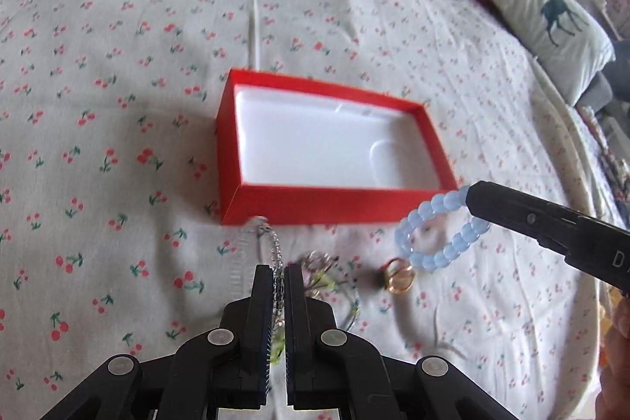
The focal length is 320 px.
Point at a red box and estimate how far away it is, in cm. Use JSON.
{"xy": [308, 151], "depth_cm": 22.8}
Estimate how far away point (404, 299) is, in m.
0.234
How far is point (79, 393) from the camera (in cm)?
5.0
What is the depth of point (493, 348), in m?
0.222
